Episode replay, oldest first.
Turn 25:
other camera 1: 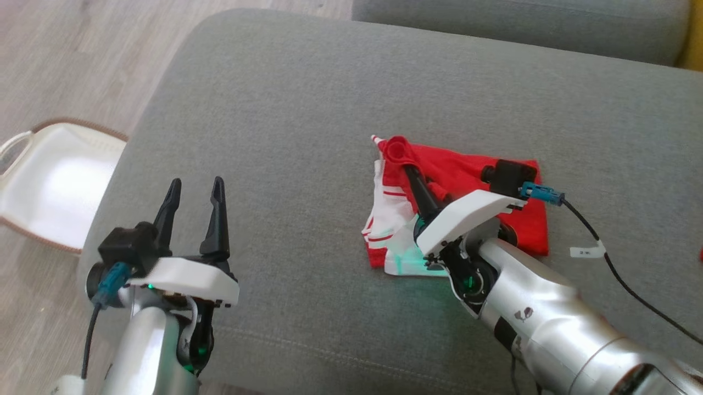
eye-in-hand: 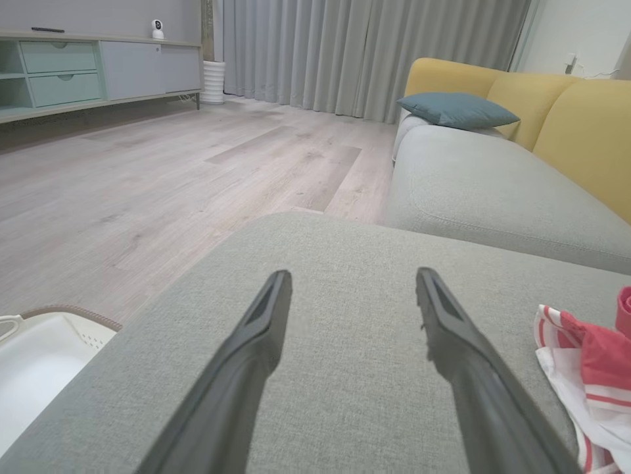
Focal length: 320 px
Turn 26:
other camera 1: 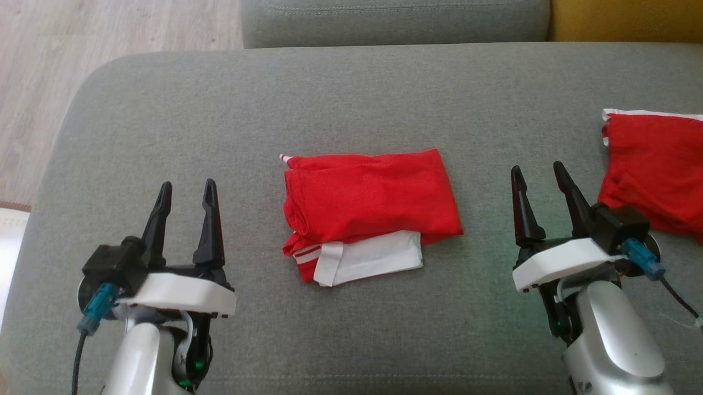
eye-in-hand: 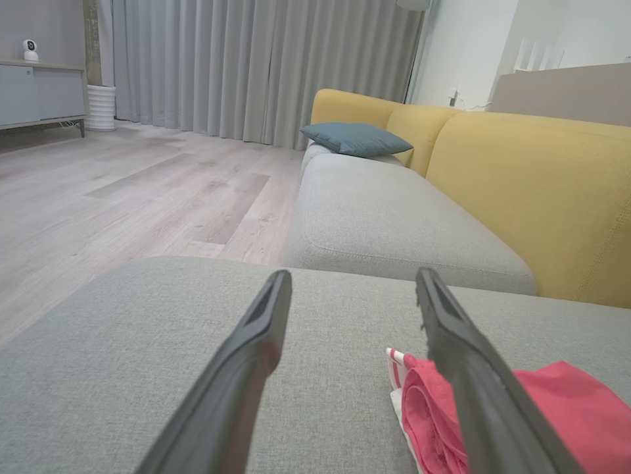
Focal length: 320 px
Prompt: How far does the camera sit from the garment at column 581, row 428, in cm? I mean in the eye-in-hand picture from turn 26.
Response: 19.0

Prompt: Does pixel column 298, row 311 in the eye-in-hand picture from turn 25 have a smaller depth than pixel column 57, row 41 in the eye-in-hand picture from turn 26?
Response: Yes.

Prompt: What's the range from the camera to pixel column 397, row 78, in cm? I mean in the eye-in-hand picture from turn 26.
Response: 348.5

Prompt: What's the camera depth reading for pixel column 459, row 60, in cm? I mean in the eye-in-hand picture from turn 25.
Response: 320.0

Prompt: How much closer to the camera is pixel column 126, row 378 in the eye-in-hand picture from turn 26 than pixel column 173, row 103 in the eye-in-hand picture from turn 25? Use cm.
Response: 280.7

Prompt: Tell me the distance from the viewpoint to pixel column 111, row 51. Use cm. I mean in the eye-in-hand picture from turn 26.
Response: 334.1

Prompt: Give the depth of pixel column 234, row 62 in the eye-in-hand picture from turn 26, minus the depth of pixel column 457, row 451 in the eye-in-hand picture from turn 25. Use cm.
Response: 327.8

